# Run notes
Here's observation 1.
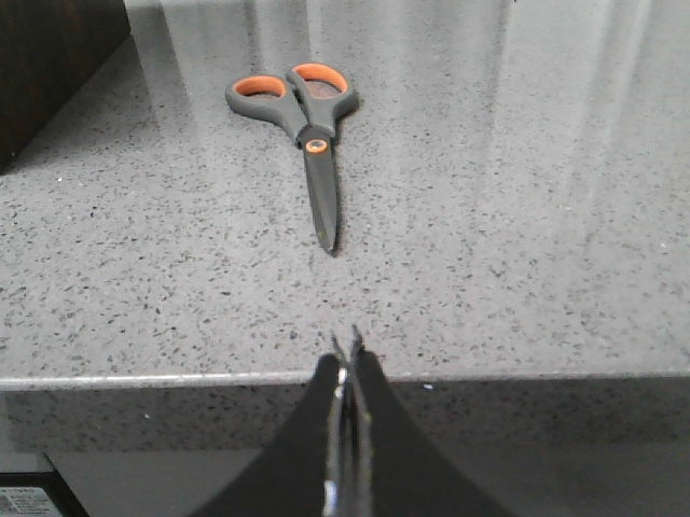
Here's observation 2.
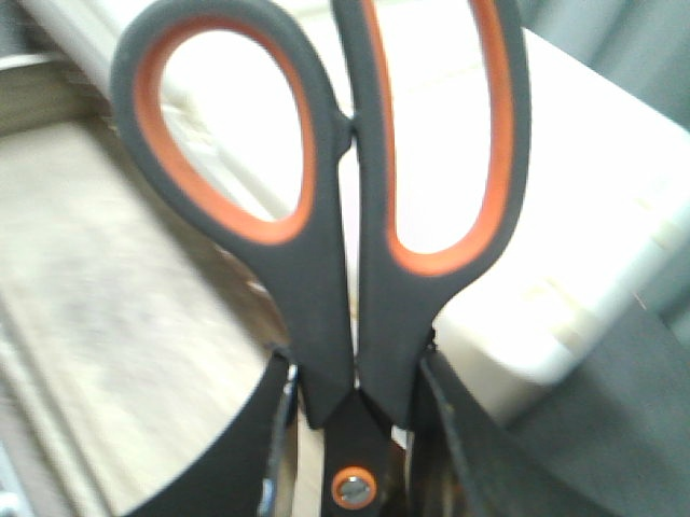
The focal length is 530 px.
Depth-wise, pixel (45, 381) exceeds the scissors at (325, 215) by 16.1 cm.
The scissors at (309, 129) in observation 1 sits 29.3 cm from the camera.
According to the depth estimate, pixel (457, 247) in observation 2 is 10.7 cm from the camera.
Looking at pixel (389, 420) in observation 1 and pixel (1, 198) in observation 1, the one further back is pixel (1, 198) in observation 1.
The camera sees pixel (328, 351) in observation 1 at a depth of 17.6 cm.
